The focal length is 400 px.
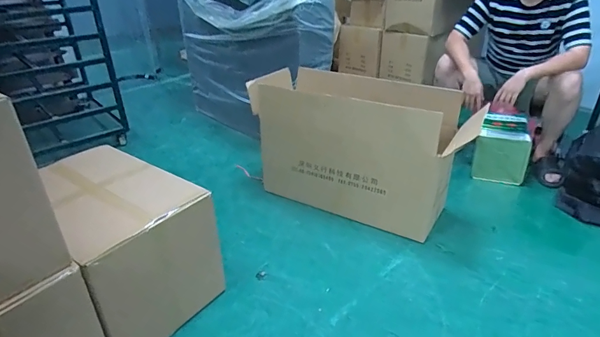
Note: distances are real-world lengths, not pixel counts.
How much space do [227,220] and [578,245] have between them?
1.37 m

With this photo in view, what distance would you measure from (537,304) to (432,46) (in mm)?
1669

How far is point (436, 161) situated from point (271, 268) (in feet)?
2.29

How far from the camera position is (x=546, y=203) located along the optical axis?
5.730 ft

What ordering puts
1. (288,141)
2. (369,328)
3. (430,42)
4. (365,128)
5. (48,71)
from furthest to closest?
(430,42) > (48,71) > (288,141) > (365,128) > (369,328)

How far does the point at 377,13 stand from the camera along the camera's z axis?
8.667 feet

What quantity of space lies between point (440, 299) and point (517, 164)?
89.3 cm

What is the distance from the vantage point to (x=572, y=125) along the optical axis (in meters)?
2.06

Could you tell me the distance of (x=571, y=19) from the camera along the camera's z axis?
176.7 cm

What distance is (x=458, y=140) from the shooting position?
1.34 m

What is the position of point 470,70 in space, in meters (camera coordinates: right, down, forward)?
(0.800, -0.459, 1.864)

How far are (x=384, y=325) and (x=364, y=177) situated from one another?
1.867 ft

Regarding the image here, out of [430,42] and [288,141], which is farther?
[430,42]

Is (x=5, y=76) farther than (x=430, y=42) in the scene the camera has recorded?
No

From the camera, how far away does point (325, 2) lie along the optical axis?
1.92 metres

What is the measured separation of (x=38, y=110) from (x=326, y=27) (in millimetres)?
1627

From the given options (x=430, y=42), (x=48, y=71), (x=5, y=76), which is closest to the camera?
(x=5, y=76)

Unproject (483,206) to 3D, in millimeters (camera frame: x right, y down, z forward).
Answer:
(807, 169, 1744)

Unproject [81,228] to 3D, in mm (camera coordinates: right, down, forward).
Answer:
(-683, 188, 1241)

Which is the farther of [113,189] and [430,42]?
[430,42]

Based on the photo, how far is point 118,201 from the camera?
1.30 metres

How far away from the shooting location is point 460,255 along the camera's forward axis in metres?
1.47

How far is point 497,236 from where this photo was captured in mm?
1564
